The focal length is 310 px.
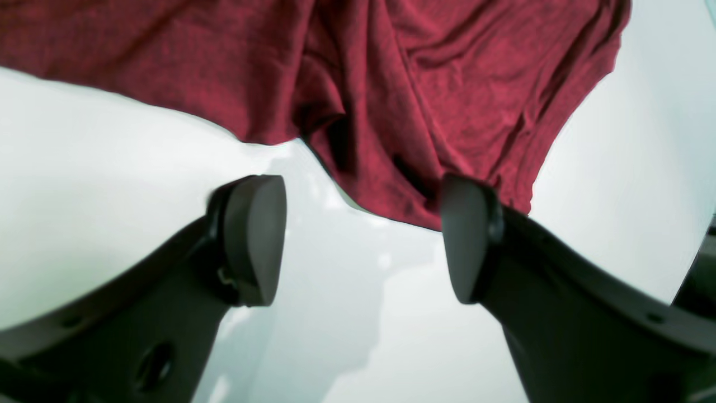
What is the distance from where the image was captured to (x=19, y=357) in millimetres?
41

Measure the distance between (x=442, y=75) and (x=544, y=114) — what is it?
0.10 metres

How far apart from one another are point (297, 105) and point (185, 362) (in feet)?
0.45

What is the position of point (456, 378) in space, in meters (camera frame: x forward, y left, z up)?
(0.266, -0.084, -0.153)

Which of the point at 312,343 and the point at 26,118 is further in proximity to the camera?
the point at 312,343

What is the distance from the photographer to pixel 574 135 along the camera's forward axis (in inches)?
10.63

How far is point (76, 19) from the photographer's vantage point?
0.439 feet

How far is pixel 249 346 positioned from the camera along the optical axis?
0.18 metres

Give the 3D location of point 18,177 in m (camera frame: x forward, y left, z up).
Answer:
(0.129, 0.146, 0.010)

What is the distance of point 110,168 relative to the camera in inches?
5.58

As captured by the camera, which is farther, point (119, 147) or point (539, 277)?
point (119, 147)

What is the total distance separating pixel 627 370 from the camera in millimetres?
48

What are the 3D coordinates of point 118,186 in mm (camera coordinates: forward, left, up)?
(144, 114, 8)

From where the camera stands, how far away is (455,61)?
0.21 meters

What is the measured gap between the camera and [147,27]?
0.14 meters

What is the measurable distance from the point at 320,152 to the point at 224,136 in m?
0.05

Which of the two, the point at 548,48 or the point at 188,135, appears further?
the point at 548,48

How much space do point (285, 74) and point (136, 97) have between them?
0.234ft

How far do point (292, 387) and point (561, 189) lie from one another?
0.27 m

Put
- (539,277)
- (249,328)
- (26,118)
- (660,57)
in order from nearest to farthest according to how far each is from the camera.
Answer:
(539,277) → (26,118) → (249,328) → (660,57)

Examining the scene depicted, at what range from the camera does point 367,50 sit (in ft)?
0.59

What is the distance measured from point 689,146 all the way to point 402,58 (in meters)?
0.42

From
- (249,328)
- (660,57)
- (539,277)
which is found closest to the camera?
(539,277)
